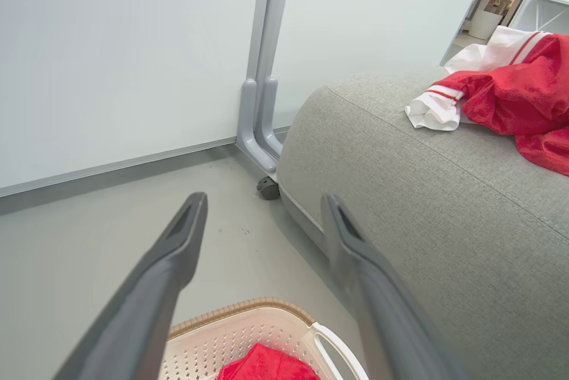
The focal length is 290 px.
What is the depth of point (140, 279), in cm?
6.9
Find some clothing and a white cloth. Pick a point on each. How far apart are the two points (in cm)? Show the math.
Clothing: at (532, 81), depth ≈ 29.4 cm
White cloth: at (434, 113), depth ≈ 35.3 cm
Offset in the image plane ≈ 7.8 cm
Depth offset = 35.3 − 29.4 = 5.9 cm
Distance = √(offset in the image plane² + depth offset²) = √(7.8² + 5.9²) = 9.8 cm
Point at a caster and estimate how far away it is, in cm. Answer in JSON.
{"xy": [269, 190], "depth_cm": 70.2}
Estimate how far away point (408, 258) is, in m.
0.38
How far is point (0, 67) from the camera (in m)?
0.41
